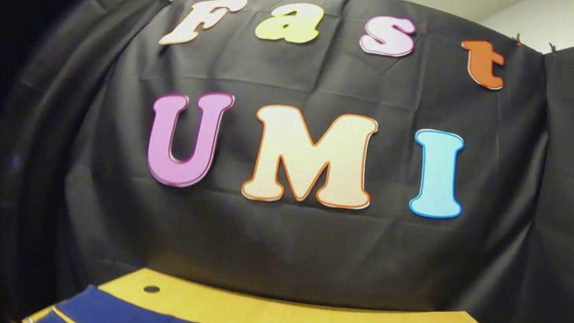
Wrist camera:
### How far away does the point at (410,310) sit from the point where this was shot?
About 63.9 cm

### Find the depth of the point at (528,320).
About 48.9 cm

### I want to know how far the point at (198,142) is from the camera.
About 79.3 cm

### Tell me how far into the scene the point at (218,294) sits, measured from the camera.
About 70.1 cm

### Tell me how far into the scene the point at (287,180) sits, measured from the camera.
About 73.5 cm

### Camera-to-point at (160,207) range?
About 78.4 cm

### Camera distance of the point at (191,196)?
About 77.3 cm

